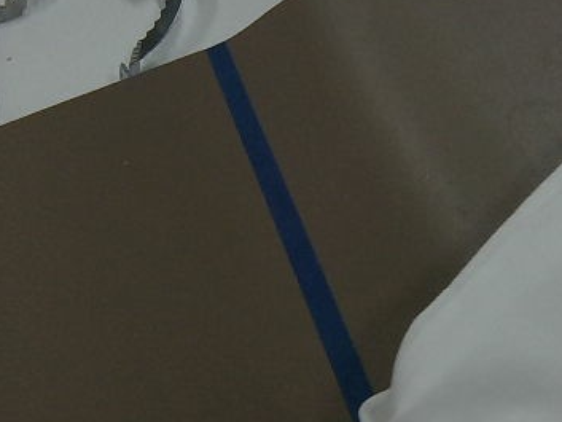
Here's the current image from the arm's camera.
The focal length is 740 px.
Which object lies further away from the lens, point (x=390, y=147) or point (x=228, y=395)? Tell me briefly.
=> The more distant is point (x=390, y=147).
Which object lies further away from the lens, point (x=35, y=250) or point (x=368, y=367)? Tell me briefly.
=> The more distant is point (x=35, y=250).
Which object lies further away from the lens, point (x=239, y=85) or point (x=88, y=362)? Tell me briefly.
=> The more distant is point (x=239, y=85).
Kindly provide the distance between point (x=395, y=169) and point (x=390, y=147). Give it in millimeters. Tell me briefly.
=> My estimate is 11 mm.
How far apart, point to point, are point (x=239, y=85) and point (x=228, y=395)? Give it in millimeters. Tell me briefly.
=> Close to 141 mm.
